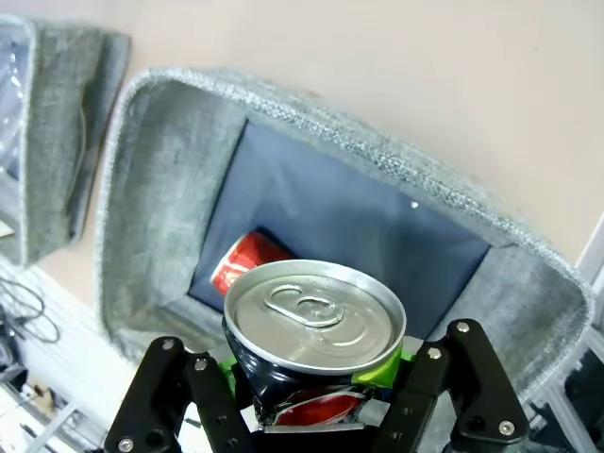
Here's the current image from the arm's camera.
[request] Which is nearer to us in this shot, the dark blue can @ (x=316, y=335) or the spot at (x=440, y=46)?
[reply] Looks like the dark blue can @ (x=316, y=335).
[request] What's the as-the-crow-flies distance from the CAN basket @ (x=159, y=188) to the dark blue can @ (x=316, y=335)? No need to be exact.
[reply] roughly 17 cm
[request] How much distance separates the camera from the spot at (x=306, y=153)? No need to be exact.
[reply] Roughly 24 cm.
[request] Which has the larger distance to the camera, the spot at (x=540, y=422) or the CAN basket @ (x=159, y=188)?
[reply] The spot at (x=540, y=422) is deeper.
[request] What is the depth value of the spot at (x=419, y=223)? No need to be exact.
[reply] 24 cm.
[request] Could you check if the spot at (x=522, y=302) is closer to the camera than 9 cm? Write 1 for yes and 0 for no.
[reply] 0
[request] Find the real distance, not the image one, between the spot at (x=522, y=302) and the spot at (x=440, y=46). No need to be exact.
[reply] approx 19 cm
